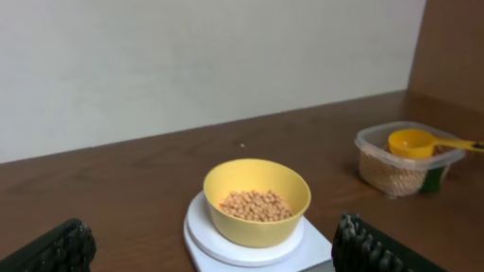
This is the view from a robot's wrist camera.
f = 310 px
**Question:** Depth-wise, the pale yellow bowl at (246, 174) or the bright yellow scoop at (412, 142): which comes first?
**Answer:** The pale yellow bowl.

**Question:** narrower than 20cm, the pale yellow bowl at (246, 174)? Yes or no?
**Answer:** Yes.

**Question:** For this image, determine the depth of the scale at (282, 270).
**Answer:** ~31.5cm.

